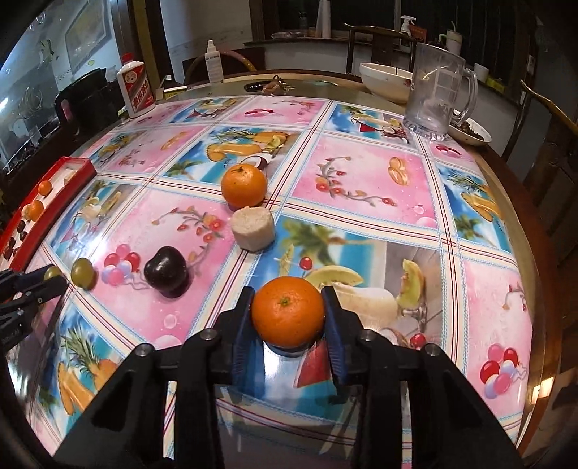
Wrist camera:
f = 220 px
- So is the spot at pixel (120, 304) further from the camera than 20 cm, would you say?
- No
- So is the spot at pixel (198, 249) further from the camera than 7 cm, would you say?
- Yes
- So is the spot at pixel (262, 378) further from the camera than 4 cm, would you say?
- Yes
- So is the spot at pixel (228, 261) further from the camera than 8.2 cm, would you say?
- Yes
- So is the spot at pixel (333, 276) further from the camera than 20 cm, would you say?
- No
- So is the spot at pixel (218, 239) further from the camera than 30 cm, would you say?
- No
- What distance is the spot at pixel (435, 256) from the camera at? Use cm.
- The camera is 13.8 cm from the spot at pixel (435, 256).
